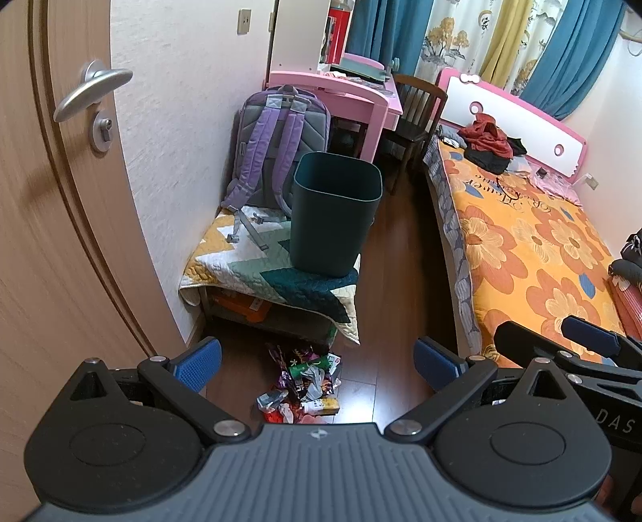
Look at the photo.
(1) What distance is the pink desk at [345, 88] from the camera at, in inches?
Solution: 39.5 in
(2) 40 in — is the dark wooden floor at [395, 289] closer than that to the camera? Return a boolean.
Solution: false
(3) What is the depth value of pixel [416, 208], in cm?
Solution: 186.7 cm
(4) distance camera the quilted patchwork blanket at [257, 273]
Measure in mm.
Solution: 841 mm
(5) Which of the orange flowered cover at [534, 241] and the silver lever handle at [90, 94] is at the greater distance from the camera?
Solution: the orange flowered cover
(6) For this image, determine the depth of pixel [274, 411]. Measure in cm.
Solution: 88.6 cm
